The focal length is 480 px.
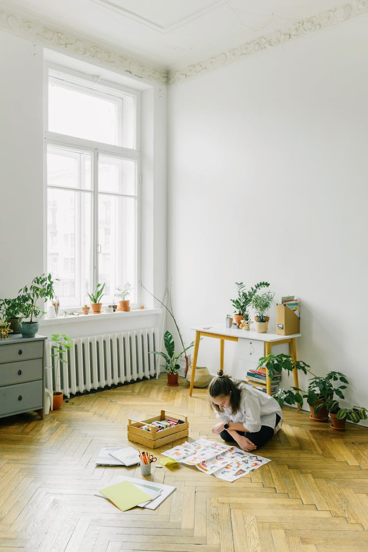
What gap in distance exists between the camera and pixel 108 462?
3.12 meters

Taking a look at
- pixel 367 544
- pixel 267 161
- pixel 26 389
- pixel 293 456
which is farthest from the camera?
pixel 267 161

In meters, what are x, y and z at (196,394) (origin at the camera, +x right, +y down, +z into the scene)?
(0.13, 1.20, 4.80)

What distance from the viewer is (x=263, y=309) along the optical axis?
14.4 feet

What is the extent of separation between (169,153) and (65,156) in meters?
1.25

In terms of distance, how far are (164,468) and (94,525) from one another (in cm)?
74

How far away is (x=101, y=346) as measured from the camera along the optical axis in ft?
16.1

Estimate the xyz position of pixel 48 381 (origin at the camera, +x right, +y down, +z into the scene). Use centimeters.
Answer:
(-127, 99, 446)

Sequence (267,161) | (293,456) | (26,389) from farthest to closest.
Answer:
(267,161), (26,389), (293,456)

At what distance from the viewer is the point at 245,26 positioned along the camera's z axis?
4.47 meters

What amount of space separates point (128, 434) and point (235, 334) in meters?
1.31

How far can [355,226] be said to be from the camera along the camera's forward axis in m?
3.94

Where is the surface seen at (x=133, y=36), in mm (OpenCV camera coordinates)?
(-503, -2394, 4766)

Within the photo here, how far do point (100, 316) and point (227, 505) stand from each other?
272cm

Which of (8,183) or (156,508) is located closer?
(156,508)

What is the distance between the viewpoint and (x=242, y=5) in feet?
13.5

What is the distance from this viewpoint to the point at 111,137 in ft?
18.1

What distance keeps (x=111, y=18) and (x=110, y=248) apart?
232 cm

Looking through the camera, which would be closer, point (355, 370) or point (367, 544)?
point (367, 544)

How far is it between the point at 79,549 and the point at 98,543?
10cm

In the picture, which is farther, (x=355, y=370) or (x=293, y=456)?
(x=355, y=370)

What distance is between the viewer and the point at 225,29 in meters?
4.55

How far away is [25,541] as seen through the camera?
2291 millimetres
